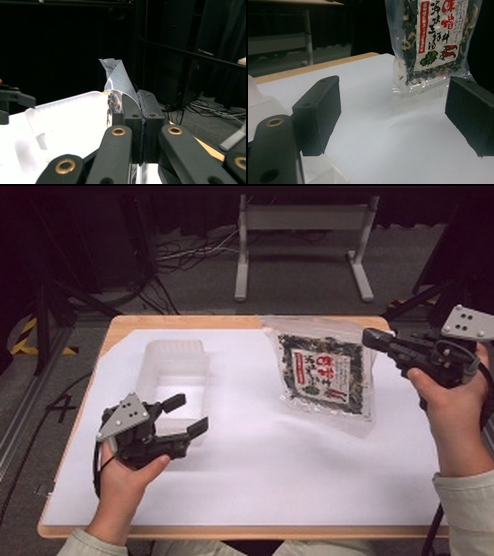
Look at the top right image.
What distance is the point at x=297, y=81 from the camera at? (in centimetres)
Maybe 43.5 cm.
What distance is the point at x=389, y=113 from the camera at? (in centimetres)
About 36.5 cm.
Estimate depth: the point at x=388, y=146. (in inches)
11.4 in, roughly.
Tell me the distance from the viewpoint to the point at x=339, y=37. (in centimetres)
261.2 cm from the camera.
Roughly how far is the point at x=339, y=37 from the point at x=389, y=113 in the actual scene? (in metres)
Around 2.476 m.
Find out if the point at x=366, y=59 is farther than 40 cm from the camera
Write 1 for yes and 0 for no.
1
